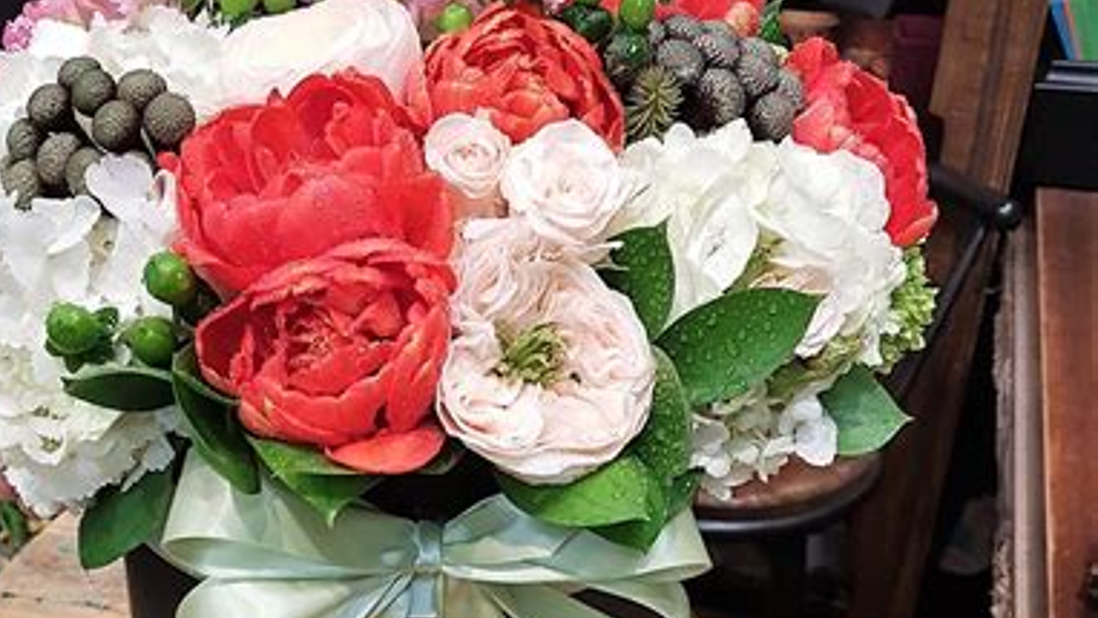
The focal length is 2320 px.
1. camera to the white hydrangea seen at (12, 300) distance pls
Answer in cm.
Around 83.0 cm.
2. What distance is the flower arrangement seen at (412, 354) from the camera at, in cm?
Around 78.4 cm.
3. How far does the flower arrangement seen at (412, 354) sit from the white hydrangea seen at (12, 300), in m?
Around 0.152 m.
